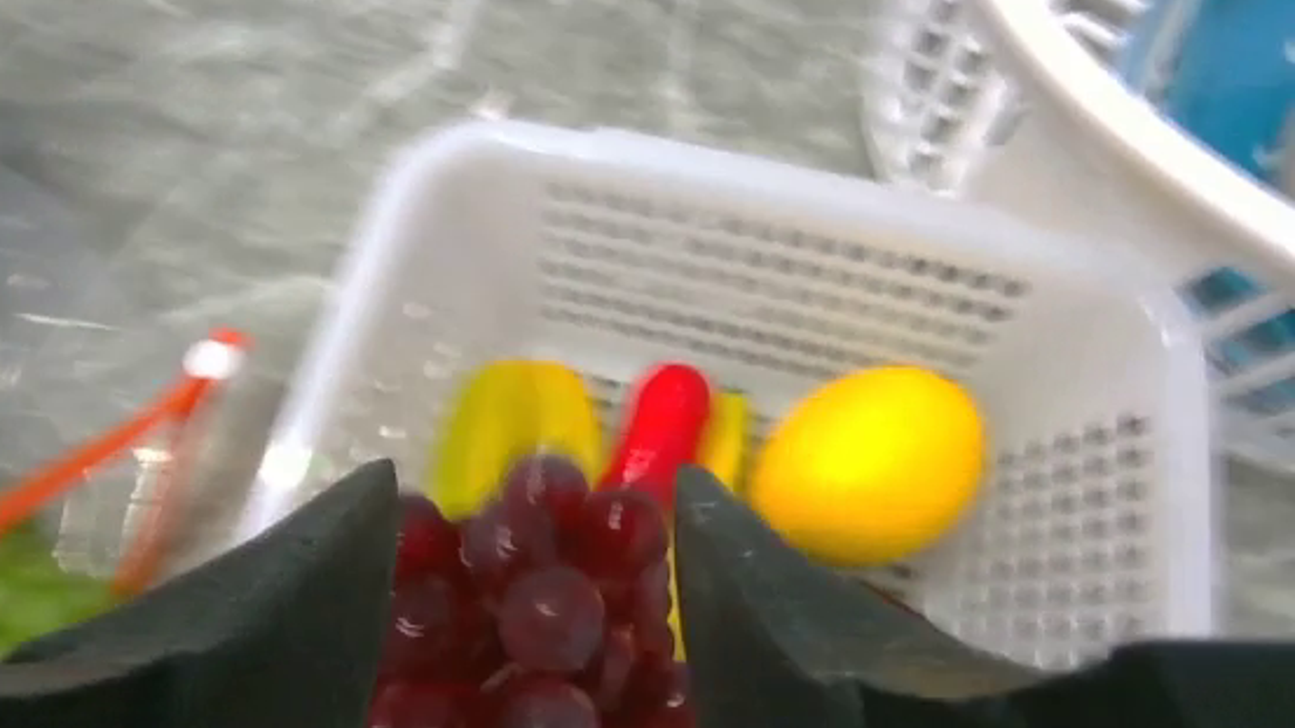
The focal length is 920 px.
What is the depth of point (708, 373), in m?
0.378
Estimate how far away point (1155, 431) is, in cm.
27.0
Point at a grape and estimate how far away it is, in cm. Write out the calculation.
Location: (551, 609)
Edges: (495, 612), (602, 623)
Apparent span = sqrt((602 - 495)**2 + (623 - 612)**2) = 108 px
Actual span ~ 2.0 cm
Distance from the camera = focal length * actual span / apparent span = 920 * 2.0 / 108 = 17.0 cm
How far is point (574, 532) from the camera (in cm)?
18.2
